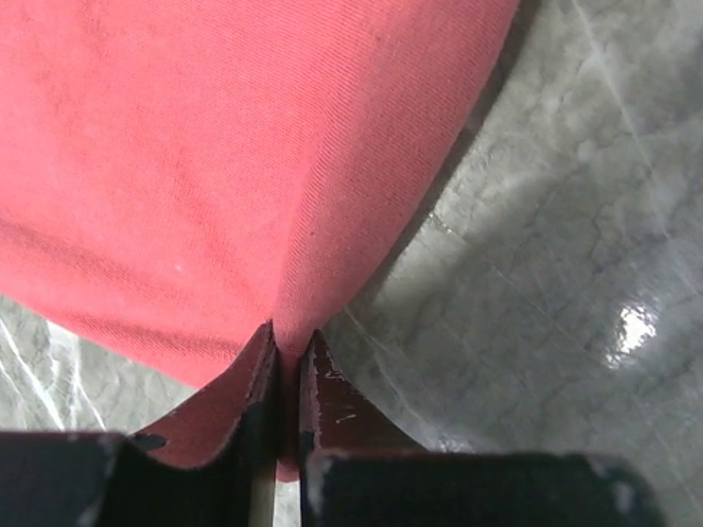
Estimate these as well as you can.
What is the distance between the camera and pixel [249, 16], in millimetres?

Seen from the camera, pixel [249, 16] lies at a depth of 138mm.

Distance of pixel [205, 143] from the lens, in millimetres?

Along the camera's viewing axis, pixel [205, 143] is 148mm out.

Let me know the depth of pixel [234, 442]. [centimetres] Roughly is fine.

From the viewpoint of this photo, pixel [234, 442] is 8cm away.

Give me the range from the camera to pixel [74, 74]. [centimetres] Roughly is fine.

Pixel [74, 74] sits 16cm from the camera.

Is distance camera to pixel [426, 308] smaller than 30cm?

yes

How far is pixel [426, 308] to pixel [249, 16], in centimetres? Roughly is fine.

The distance separating pixel [426, 308] and pixel [249, 16] is roughly 8cm.

